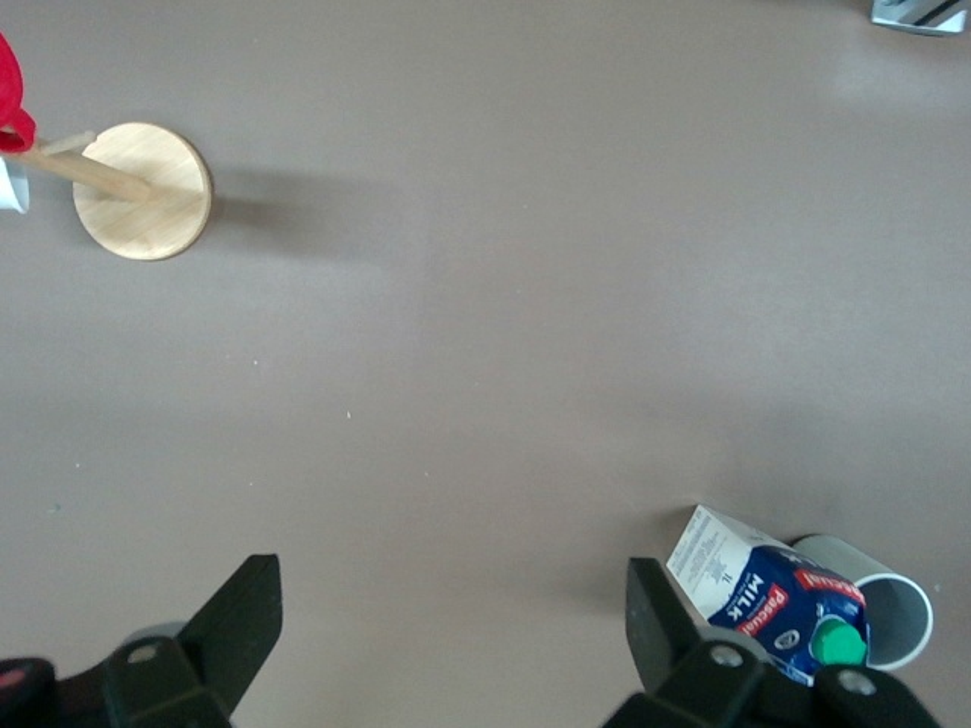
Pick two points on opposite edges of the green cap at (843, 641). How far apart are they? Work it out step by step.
Real span ≈ 3.4 cm
Opposite edges: (812, 641), (864, 641)
Apparent span = 864 − 812 = 52 px
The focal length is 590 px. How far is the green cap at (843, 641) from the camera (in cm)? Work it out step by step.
Depth = focal length × real span / apparent span = 590 × 3.4 / 52 = 38.6 cm
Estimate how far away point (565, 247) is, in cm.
55.2
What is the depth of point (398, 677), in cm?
59.0
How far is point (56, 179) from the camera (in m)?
0.551
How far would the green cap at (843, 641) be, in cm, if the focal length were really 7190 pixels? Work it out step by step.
Depth = focal length × real span / apparent span = 7190 × 3.4 / 52 = 470.1 cm
